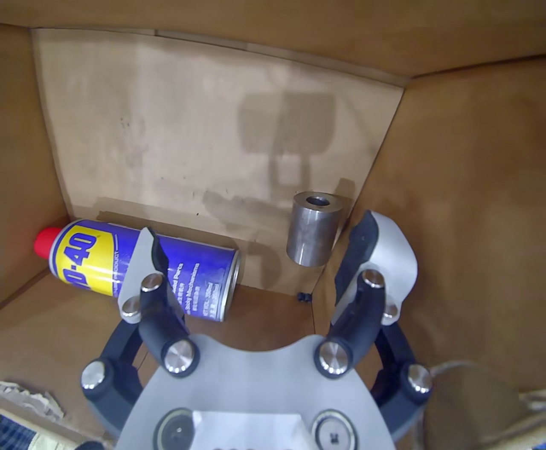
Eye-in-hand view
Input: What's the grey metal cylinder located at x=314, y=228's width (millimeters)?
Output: 36 millimeters
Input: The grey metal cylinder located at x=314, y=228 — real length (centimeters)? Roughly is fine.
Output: 6 centimeters
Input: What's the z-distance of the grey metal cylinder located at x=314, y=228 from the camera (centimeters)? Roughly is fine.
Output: 15 centimeters
